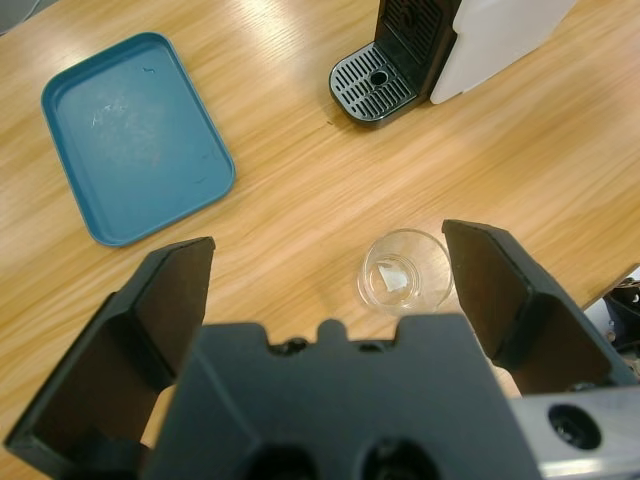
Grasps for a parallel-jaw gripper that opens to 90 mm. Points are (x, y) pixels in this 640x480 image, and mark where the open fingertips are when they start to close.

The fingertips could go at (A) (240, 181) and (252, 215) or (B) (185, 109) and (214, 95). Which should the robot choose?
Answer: B

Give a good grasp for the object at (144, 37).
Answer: [[51, 182], [91, 161]]

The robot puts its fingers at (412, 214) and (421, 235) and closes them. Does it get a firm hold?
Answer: No

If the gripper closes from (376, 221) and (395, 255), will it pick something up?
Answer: Yes

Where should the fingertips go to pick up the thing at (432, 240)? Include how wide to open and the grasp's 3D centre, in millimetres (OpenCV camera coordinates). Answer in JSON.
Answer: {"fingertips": [[382, 226], [393, 248]], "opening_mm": 27, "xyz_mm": [67, -24, 323]}

